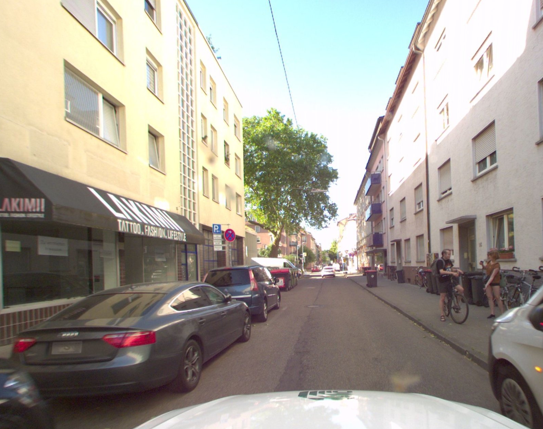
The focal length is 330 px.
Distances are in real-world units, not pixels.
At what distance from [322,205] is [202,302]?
46.1 metres

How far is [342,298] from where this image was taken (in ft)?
47.2

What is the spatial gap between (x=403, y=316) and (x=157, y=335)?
24.8 ft

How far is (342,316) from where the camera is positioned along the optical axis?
30.9ft

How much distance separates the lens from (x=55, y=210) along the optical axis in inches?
281

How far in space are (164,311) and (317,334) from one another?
3.87m

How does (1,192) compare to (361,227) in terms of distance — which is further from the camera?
(361,227)

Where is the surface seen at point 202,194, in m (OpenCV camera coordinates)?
(-3.38, -0.90, 18.10)

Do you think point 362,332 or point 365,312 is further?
point 365,312

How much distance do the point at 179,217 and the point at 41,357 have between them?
35.9ft

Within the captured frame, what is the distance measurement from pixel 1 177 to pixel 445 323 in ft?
32.1

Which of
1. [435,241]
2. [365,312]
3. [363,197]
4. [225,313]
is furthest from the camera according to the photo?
[363,197]

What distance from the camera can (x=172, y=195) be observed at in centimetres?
1473

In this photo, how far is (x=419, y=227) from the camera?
1760cm

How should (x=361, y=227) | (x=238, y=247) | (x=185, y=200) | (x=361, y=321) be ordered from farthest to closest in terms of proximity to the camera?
(x=361, y=227), (x=238, y=247), (x=185, y=200), (x=361, y=321)

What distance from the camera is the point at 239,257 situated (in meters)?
25.5

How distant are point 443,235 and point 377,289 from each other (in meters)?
4.97

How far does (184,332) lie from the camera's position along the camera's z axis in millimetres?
4098

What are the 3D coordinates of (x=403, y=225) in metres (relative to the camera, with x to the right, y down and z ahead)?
(8.92, 0.70, 21.38)

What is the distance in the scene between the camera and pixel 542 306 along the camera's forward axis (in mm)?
1960

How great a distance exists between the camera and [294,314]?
10.2m

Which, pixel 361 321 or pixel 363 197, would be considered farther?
pixel 363 197

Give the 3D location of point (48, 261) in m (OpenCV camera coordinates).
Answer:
(-9.44, 2.12, 15.73)
